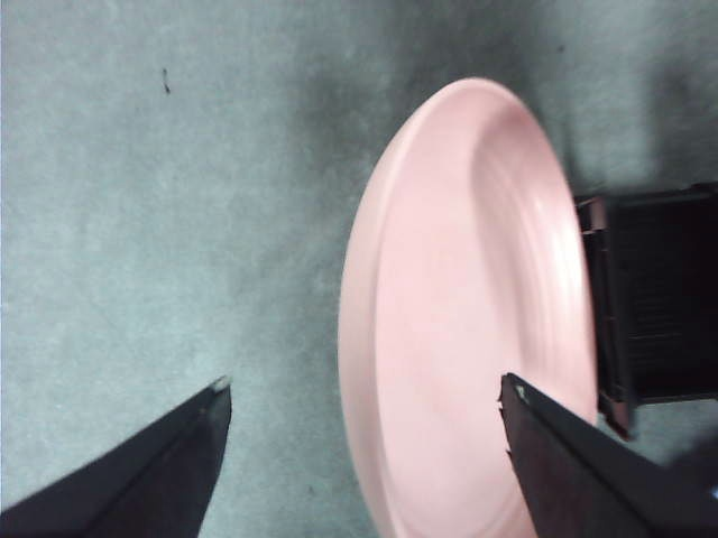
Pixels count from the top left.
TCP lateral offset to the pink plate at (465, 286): right 1.8 inches
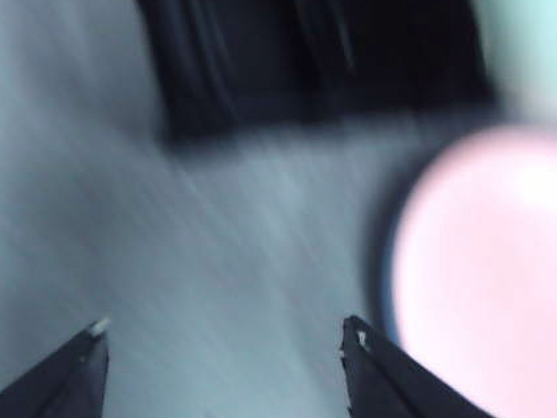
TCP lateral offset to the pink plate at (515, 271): right 6.3 inches
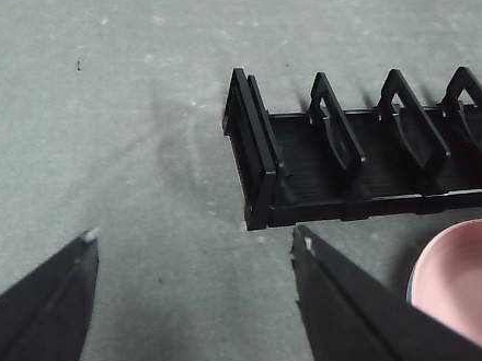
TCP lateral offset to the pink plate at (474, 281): right 8.8 inches
